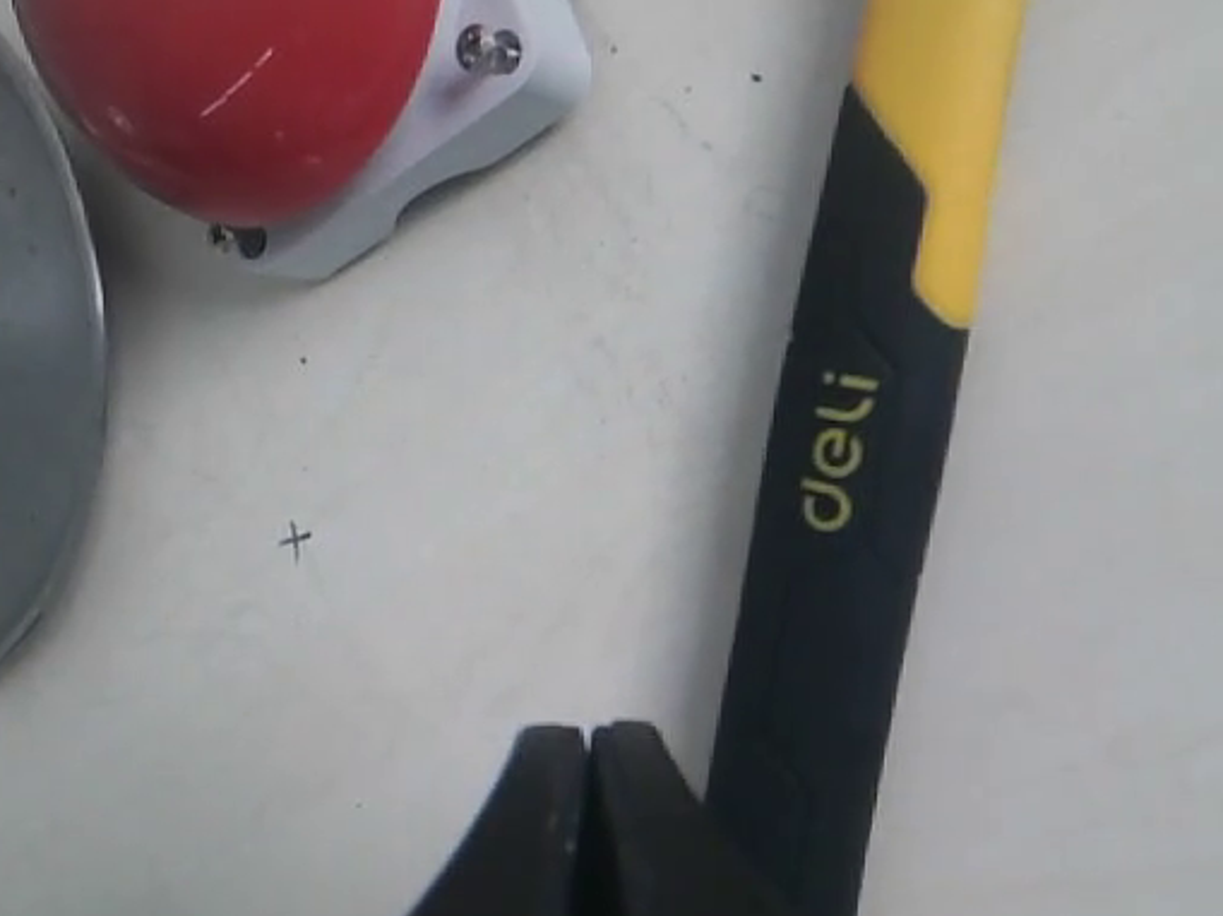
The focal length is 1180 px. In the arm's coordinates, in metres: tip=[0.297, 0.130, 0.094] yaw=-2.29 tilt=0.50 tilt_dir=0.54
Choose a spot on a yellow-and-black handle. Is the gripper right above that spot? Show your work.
Yellow-and-black handle: at (892, 277)
Where the gripper would land: (827, 588)
Error right in the image ≈ 0.006 m
Error up in the image ≈ 0.051 m
Image right, in the arm's axes = (cos(yaw), sin(yaw)) = (cos(-2.29), sin(-2.29)) = (-0.659, -0.752)
Image up, in the arm's axes = (-sin(yaw), cos(yaw)) = (0.752, -0.659)
Move = error right * image right + error up * image up = 0.006 * (-0.659, -0.752) + 0.051 * (0.752, -0.659) = (0.034, -0.038) m
Target = tip + move = (0.297, 0.130) + (0.034, -0.038) = (0.331, 0.092) m
Distance to move = sqrt(0.034^2 + (-0.038)^2) = 0.051 m
Lined up (within 0.02 m)? 0.051 >= 0.02, so no
